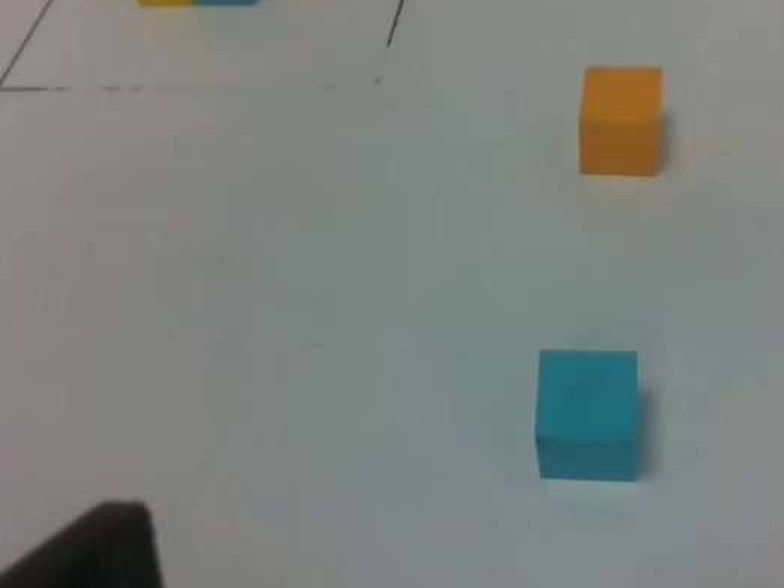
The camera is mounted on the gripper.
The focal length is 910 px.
fingertips → the orange cube at column 621, row 120: 14.4 in
fingertips to the blue cube at column 588, row 414: 9.5 in
